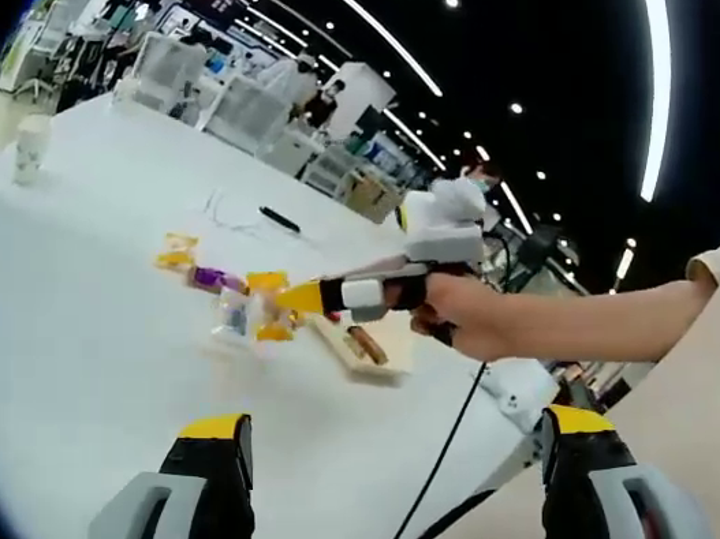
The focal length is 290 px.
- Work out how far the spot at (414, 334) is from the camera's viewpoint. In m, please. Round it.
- About 0.68 m
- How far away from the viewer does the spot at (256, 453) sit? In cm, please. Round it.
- About 22 cm
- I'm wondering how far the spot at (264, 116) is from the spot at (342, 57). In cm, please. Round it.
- About 514 cm
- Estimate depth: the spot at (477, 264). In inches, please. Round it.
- About 10 in
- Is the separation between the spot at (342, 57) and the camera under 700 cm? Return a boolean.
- True
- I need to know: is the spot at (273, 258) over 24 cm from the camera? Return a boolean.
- True
